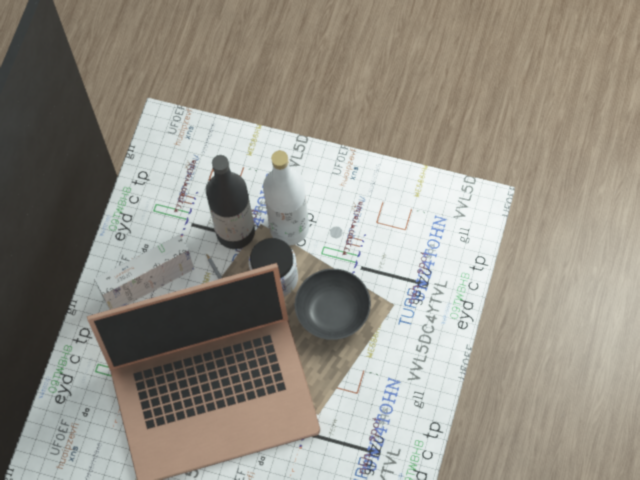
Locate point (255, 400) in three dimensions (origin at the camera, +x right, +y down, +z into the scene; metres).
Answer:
(-0.118, 0.293, 2.860)

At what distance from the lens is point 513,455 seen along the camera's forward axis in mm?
3454

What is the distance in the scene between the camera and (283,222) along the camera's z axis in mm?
2893

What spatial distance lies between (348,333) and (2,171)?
2.290 feet

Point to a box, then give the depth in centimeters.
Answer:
(145, 273), 288.1 centimeters

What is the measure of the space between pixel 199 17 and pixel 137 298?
46.43 inches

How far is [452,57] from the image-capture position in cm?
385.4

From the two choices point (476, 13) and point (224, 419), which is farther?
point (476, 13)

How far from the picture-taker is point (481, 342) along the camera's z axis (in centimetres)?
356.0

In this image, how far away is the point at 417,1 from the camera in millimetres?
3921

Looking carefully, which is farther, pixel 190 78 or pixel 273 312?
pixel 190 78

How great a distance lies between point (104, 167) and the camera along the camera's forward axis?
346.6 centimetres

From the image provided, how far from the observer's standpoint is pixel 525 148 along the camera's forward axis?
374.9 cm

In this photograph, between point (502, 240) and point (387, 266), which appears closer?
point (387, 266)

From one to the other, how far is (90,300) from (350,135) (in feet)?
3.377

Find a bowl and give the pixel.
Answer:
[332, 303]

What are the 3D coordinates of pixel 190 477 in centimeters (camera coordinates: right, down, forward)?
(-23.3, 42.7, 282.1)

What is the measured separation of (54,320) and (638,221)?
4.474 feet

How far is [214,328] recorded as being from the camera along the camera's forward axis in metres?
2.867
